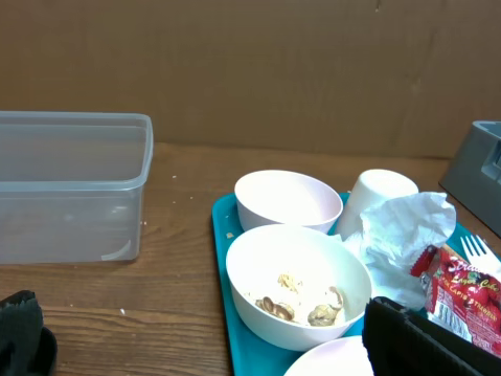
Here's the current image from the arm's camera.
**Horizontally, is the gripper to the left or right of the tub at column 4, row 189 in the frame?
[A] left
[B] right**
B

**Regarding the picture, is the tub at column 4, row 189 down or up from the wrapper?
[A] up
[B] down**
A

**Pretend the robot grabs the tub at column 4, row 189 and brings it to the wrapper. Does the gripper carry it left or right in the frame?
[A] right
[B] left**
A

